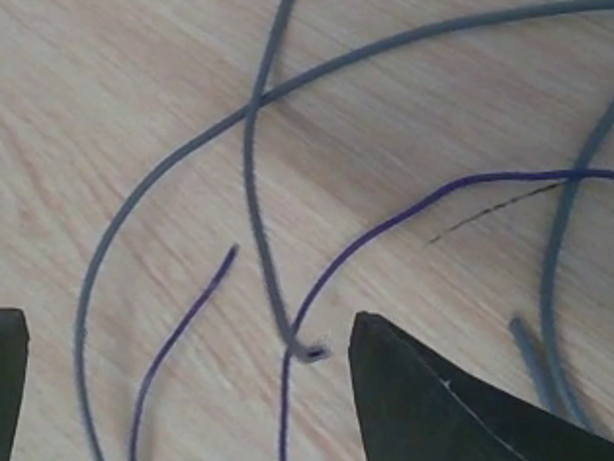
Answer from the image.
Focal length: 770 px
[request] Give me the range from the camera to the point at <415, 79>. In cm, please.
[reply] 19.3
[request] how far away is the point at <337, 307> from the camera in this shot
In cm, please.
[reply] 19.6
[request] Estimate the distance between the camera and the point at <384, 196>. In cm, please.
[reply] 19.4
